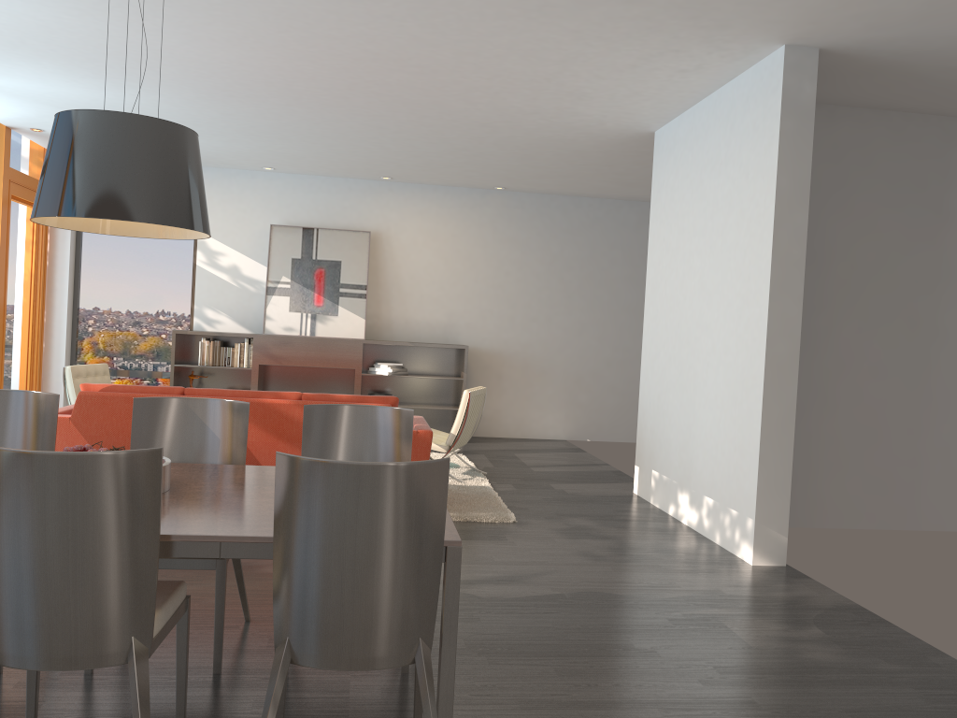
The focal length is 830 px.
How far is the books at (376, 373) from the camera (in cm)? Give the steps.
Endpoints: (367, 371), (407, 372)
Real size: about 47.5 cm
Apparent size = sqrt((407 - 367)^2 + (372 - 371)^2) = 40 px
Distance = focal length * real size / apparent size = 830 * 47.5 / 40 = 985.6 cm
